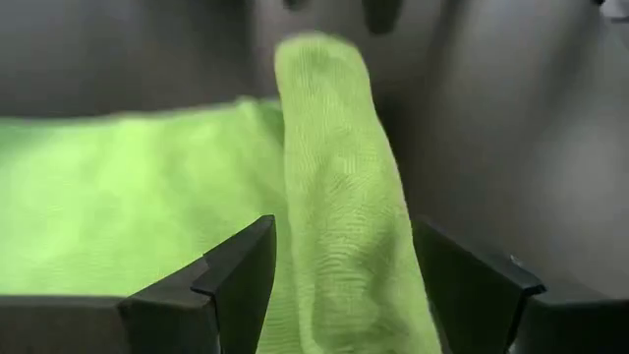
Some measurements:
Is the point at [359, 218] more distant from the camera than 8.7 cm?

Yes

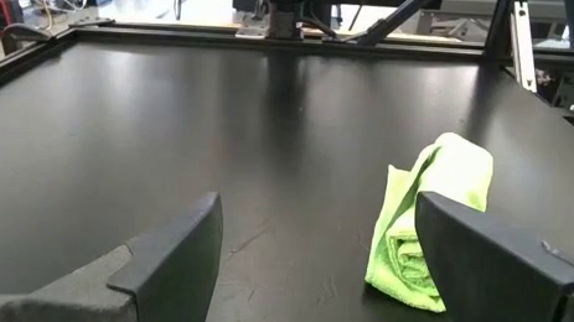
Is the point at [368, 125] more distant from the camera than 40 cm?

Yes

